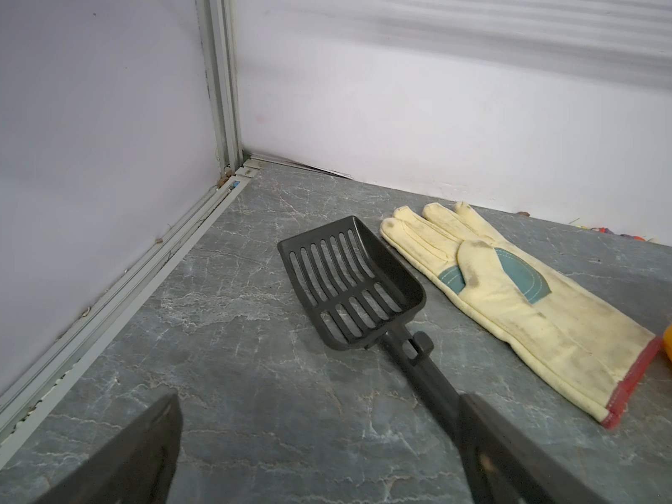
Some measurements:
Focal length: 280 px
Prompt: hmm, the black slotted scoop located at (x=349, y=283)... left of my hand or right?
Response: right

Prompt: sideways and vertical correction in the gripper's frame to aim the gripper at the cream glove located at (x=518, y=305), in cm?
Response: The in-plane displacement from the gripper axis to the cream glove located at (x=518, y=305) amounts to 18.4 centimeters to the right and 7.0 centimeters down.

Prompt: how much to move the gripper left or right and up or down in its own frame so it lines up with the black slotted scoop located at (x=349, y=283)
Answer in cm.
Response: It's 3.4 centimeters to the right and 6.5 centimeters down in the gripper's frame.

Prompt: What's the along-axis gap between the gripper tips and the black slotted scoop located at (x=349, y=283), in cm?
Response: Close to 16.9 centimeters.

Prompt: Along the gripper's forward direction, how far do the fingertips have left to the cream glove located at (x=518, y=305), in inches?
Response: 5.7 inches or so.

